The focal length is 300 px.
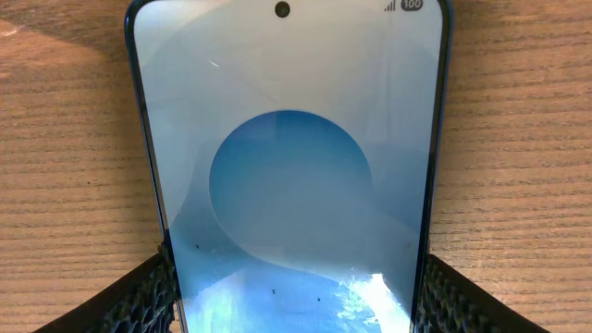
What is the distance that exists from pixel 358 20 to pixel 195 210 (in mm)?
63

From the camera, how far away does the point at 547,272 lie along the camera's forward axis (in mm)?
96

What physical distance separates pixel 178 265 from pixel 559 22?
0.395ft

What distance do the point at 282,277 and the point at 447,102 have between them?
6.7 centimetres

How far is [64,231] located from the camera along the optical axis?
97mm

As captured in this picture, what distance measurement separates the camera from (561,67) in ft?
0.253

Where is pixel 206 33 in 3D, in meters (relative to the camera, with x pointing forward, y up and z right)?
(0.070, 0.031, -0.021)

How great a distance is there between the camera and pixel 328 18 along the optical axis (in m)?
0.068

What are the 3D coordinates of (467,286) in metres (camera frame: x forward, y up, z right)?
(0.072, -0.029, 0.041)

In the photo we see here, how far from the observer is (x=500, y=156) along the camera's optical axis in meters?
0.085

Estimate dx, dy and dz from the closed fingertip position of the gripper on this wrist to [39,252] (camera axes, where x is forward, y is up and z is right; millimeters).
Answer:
(4, 5, -86)

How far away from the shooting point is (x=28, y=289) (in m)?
0.104

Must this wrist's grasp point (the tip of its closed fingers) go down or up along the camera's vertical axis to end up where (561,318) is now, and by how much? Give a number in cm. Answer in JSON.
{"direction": "down", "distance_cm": 1.8}

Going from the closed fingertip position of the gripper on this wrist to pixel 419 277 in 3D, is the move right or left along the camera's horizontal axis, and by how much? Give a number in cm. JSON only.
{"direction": "right", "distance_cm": 3.6}

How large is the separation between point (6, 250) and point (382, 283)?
12.3 cm

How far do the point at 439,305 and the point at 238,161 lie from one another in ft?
0.213

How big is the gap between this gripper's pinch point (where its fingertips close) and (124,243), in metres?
0.057

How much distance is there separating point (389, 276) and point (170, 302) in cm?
6.6

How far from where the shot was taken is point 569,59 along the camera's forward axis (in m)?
0.077

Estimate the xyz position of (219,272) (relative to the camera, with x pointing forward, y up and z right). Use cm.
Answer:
(8.8, -3.1, -2.3)

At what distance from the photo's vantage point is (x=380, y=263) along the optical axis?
86mm

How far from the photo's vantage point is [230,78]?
72 millimetres
